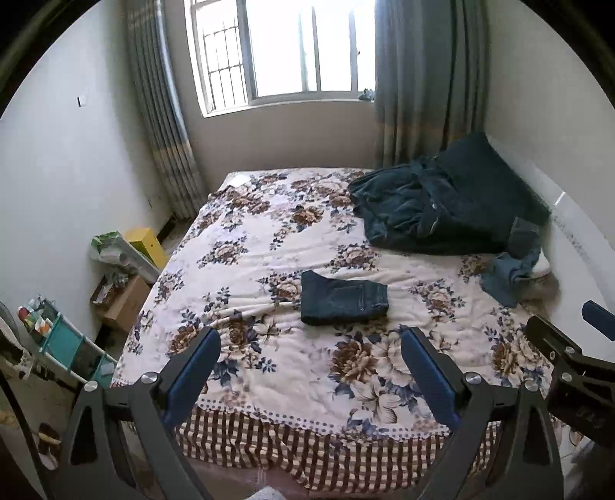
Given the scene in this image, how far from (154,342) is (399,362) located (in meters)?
0.91

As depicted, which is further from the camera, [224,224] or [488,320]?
[224,224]

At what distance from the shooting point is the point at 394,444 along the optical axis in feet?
1.54

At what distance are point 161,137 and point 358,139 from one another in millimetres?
1701

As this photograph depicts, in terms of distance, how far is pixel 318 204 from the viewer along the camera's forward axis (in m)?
1.30

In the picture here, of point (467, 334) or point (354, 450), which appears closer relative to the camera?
point (354, 450)

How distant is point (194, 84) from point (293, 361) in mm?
2116

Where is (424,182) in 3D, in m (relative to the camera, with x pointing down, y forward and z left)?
(-0.403, 1.070, -0.595)

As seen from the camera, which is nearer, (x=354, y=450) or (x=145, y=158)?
(x=354, y=450)

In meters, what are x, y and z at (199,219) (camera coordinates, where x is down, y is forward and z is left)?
(-0.252, 1.340, 0.689)

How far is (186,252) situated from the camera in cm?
111.8

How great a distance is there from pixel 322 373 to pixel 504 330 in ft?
2.41

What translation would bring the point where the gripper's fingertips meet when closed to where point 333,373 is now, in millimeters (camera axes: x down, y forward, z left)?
(309, 524, -71)

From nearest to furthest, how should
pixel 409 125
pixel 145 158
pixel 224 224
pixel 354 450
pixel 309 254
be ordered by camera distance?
pixel 354 450, pixel 309 254, pixel 224 224, pixel 409 125, pixel 145 158

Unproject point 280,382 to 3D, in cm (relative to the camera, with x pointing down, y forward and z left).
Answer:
(36.8, 63.8, 8.8)

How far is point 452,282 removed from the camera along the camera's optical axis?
860 mm

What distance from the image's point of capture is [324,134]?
167.1 centimetres

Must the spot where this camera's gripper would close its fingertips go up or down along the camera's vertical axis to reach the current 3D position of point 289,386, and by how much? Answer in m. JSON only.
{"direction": "down", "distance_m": 0.342}

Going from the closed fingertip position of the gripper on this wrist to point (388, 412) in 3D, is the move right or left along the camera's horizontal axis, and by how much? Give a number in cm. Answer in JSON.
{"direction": "right", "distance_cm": 22.7}

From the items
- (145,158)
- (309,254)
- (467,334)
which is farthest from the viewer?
(145,158)

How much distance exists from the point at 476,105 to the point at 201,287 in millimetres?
2189

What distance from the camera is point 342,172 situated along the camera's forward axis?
1551 millimetres

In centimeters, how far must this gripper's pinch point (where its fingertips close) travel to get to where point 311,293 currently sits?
70.7

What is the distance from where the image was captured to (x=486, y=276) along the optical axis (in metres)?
0.85

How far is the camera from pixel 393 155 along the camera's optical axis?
1.62 meters

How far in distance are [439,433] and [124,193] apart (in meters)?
2.46

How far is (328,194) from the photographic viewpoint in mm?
1363
